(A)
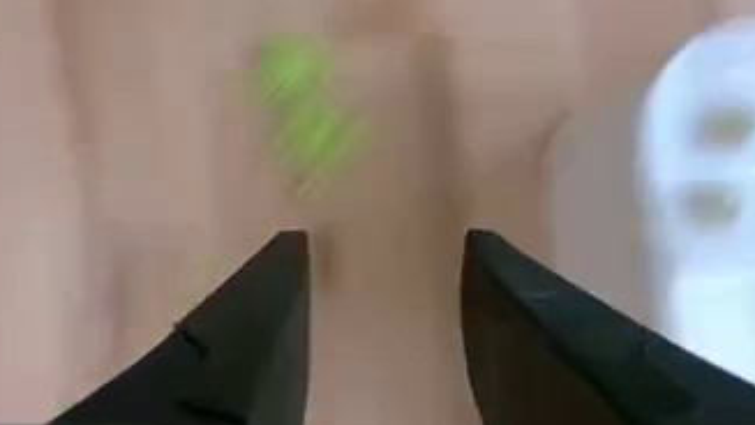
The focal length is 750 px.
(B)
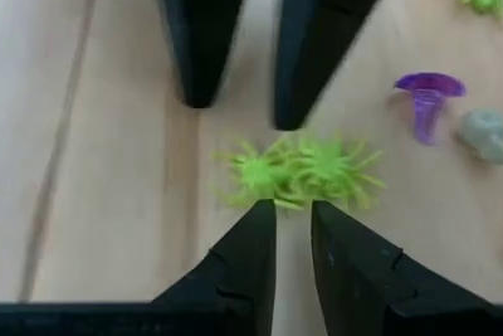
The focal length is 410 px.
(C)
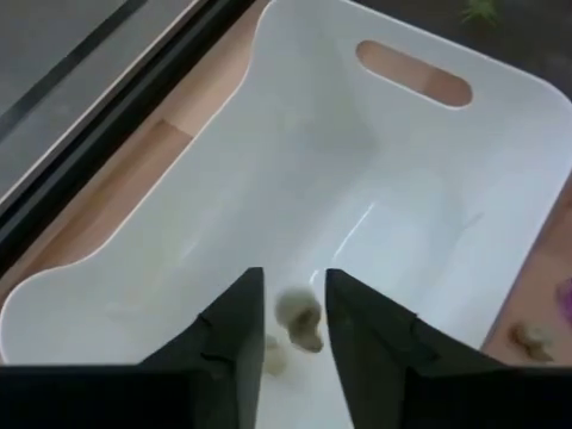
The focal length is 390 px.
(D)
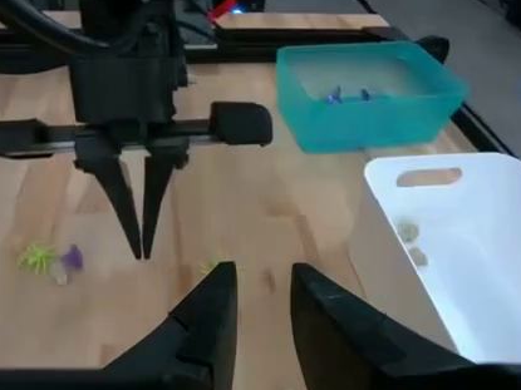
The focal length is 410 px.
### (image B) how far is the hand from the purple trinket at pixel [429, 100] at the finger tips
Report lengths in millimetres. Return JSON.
{"estimate_mm": 72}

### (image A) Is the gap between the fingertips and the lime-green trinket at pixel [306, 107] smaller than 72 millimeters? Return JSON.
{"estimate": false}

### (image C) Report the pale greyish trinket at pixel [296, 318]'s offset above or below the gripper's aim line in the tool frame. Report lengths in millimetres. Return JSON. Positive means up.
{"up_mm": -60}

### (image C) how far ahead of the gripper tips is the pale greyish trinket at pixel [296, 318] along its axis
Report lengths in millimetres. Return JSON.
{"estimate_mm": 72}

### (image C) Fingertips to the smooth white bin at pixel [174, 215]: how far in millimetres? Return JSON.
{"estimate_mm": 98}

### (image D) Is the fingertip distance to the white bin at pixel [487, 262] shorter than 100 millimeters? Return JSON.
{"estimate": false}

